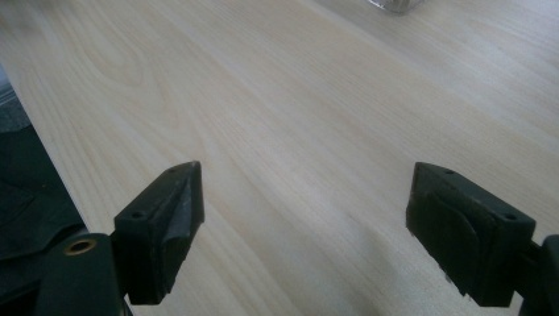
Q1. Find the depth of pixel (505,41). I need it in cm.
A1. approximately 18.1 cm

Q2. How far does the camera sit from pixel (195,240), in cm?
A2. approximately 13.3 cm

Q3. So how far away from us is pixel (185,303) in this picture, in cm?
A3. approximately 12.0 cm

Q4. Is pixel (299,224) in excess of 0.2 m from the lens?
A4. no

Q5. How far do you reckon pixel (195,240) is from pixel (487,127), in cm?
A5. approximately 16.0 cm

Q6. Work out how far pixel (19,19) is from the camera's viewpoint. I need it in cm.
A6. approximately 22.4 cm

